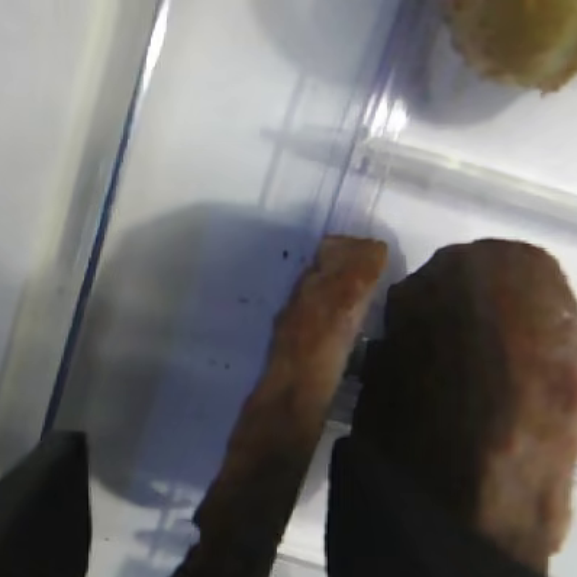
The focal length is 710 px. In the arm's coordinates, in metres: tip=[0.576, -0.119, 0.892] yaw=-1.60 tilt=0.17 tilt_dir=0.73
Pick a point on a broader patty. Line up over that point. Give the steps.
Broader patty: at (490, 393)
Where the gripper would land: (215, 471)
Gap right in the picture ≈ 0.044 m
Gap up in the picture ≈ 0.016 m
Picture right, in the arm's axes = (cos(yaw), sin(yaw)) = (cos(-1.60), sin(-1.60)) = (-0.029, -1.000)
Picture up, in the arm's axes = (-sin(yaw), cos(yaw)) = (1.000, -0.029)
Move = gap right × picture right + gap up × picture up = 0.044 × (-0.029, -1.000) + 0.016 × (1.000, -0.029) = (0.015, -0.044) m
Goal = tip + move = (0.576, -0.119) + (0.015, -0.044) = (0.591, -0.163) m
Length of the move = √(0.015² + (-0.044)²) = 0.046 m
Lined up already (within 0.02 m)? 0.046 ≥ 0.02, so no
